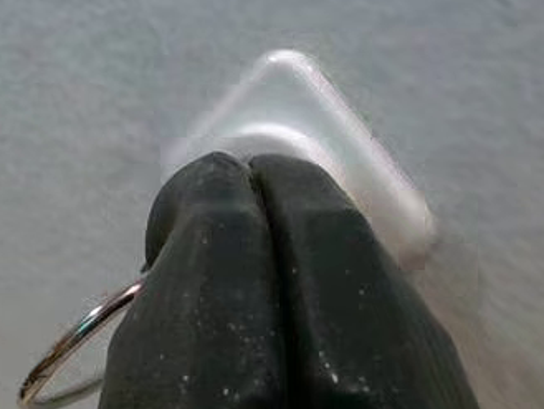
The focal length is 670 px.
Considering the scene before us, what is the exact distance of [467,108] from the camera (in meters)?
0.10

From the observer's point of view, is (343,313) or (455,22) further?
(455,22)

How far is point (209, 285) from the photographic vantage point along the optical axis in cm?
6.4

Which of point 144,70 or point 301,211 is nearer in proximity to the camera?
point 301,211

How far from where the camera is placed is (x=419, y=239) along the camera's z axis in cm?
11.3

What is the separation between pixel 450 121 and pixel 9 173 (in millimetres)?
119

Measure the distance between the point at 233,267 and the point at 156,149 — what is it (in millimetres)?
81

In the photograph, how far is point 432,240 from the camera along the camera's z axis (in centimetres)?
11.4

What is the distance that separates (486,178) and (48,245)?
11.4cm

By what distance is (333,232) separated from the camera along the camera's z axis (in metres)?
0.08

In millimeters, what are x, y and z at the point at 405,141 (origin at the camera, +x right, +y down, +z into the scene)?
(22, -10, 112)

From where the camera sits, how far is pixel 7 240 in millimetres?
183

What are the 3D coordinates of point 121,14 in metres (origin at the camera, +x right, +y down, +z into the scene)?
(-0.032, -0.040, 0.137)

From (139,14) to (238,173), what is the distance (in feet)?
0.15

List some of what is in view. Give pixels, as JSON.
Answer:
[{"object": "metal key ring", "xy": [76, 346]}]

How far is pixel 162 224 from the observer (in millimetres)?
106

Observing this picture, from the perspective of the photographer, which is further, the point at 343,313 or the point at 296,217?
the point at 296,217

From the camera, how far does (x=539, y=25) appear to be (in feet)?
0.32
